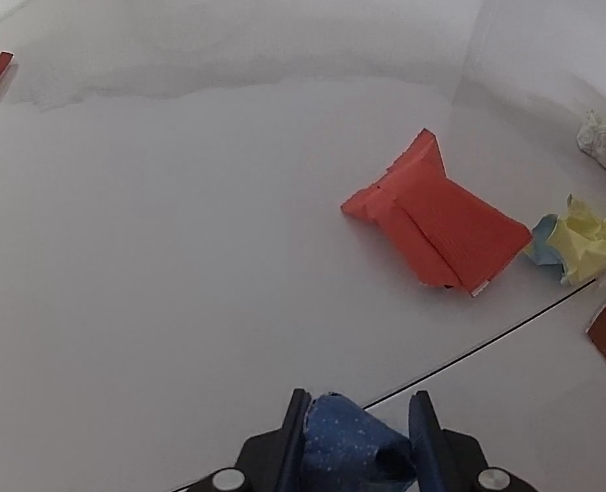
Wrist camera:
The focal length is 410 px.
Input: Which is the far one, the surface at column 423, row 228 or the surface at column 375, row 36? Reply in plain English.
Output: Between the surface at column 423, row 228 and the surface at column 375, row 36, the one lying at greater depth is the surface at column 375, row 36.
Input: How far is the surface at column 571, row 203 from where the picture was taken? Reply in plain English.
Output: The surface at column 571, row 203 sits 16.4 cm from the camera.
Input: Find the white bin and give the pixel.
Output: I don't see a white bin.
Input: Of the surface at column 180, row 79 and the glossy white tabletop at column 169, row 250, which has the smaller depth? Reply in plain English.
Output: The nearer to the camera, of the surface at column 180, row 79 and the glossy white tabletop at column 169, row 250, is the glossy white tabletop at column 169, row 250.
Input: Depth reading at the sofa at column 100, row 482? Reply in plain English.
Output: I don't see any sofa in this image.
